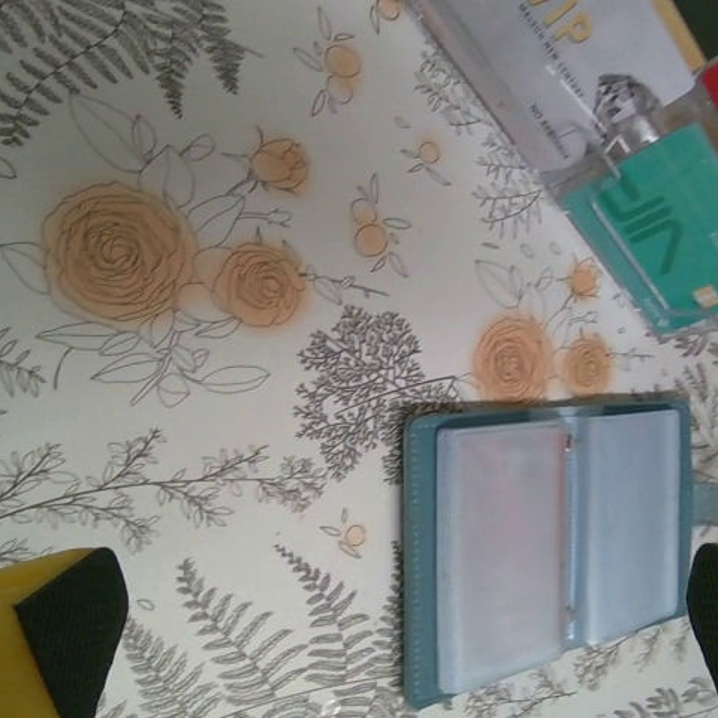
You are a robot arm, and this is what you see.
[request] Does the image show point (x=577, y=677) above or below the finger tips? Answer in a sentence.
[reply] In the image, point (x=577, y=677) is below the finger tips.
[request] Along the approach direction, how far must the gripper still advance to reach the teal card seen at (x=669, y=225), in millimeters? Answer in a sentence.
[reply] Along the gripper's pointing direction, the teal card seen at (x=669, y=225) lies ahead of the fingertips by 167 mm.
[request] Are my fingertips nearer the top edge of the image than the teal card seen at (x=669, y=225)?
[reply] No.
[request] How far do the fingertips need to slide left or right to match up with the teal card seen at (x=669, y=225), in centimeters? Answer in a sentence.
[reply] Seen from the wrist camera, the teal card seen at (x=669, y=225) is offset from the fingertips by 11.0 cm right.
